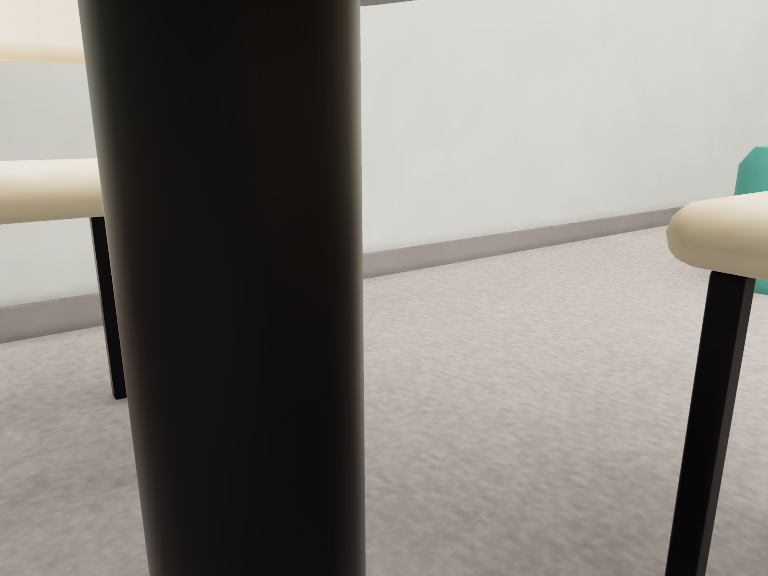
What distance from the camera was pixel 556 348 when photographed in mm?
1517

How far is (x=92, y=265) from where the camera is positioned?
166.8 cm

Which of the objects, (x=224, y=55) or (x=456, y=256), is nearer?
(x=224, y=55)

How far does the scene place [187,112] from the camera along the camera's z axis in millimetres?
182

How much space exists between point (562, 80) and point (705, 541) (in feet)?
7.985

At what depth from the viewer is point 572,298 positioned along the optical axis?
1955 millimetres

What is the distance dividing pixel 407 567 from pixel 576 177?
2445mm

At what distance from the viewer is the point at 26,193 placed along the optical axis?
73.5 cm

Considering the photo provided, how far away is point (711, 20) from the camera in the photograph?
325.5 cm

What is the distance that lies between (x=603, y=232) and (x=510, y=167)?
0.774m

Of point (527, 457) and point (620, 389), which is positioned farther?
point (620, 389)

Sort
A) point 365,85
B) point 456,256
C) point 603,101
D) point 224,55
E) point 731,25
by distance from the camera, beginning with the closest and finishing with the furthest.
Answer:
point 224,55
point 365,85
point 456,256
point 603,101
point 731,25

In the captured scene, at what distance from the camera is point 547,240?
2782 millimetres

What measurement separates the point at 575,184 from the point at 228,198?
2885mm

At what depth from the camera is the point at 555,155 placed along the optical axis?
2731 mm

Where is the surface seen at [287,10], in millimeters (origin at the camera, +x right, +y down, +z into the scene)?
(-30, -86, 183)

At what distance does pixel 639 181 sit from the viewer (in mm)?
3179

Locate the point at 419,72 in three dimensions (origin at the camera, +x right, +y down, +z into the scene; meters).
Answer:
(0.131, -0.795, 2.184)

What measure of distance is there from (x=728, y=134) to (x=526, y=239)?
1891 millimetres

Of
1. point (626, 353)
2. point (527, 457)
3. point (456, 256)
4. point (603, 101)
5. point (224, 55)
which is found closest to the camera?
point (224, 55)

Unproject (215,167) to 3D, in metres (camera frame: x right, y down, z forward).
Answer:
(-0.053, -0.038, 0.186)

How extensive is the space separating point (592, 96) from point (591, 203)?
0.514 m

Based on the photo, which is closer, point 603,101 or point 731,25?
point 603,101
